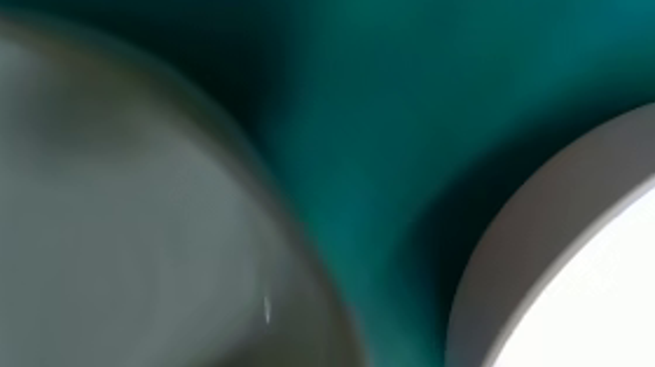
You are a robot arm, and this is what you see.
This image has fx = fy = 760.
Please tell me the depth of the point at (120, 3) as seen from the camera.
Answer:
13.4 centimeters
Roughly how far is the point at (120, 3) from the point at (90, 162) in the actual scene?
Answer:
2.9 centimeters
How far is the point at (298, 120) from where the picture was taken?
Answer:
14.3 centimeters
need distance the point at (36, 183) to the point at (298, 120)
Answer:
5.0 centimeters
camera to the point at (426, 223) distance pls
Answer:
15.1 centimeters
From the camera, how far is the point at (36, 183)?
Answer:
13.9 centimeters
